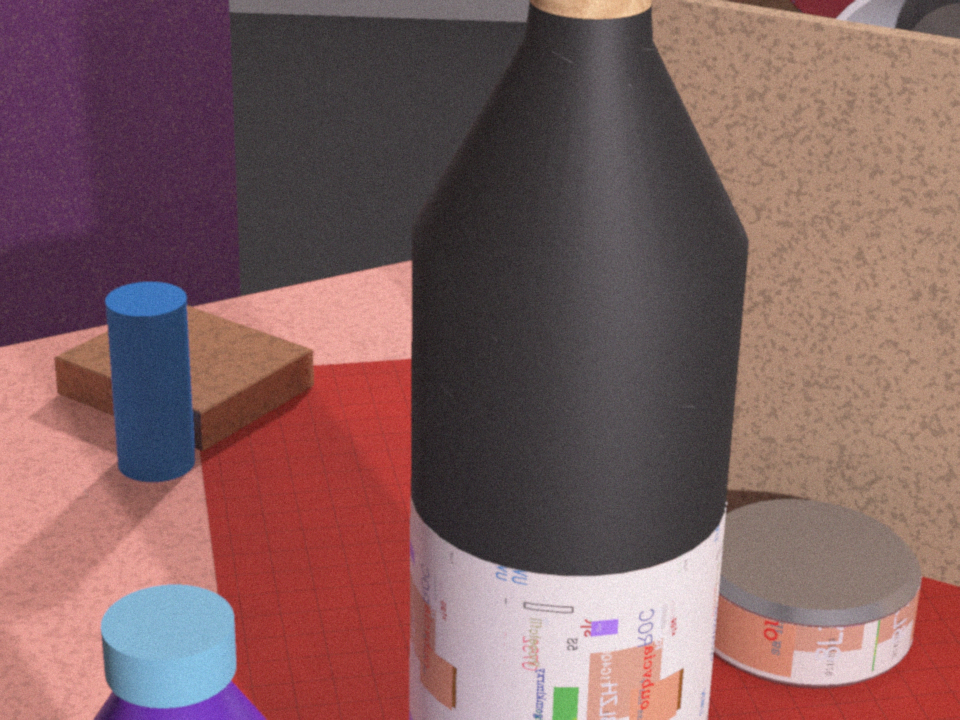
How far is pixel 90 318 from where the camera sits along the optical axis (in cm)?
207.7

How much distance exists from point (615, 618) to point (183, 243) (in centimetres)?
162.7

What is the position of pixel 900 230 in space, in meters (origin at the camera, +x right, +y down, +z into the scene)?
(0.158, -0.049, 0.740)

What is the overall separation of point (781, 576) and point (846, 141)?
164 mm

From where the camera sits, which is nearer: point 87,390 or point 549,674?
point 549,674

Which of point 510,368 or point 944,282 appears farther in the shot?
point 944,282

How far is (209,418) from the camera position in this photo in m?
0.871

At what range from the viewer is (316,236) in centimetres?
315.7

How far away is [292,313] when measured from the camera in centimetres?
100.1

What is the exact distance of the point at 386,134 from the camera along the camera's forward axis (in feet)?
11.716

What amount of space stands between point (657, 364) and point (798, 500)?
12.13 inches

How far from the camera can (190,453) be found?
85.7 cm

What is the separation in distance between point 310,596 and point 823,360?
22.2cm

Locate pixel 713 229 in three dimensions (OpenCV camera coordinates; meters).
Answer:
(0.058, -0.032, 0.491)

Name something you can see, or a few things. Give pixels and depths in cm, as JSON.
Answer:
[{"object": "can", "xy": [814, 594], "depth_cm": 72.0}]

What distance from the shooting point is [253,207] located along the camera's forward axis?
10.689ft

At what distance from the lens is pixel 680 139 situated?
19.20 inches

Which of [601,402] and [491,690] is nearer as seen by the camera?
[601,402]
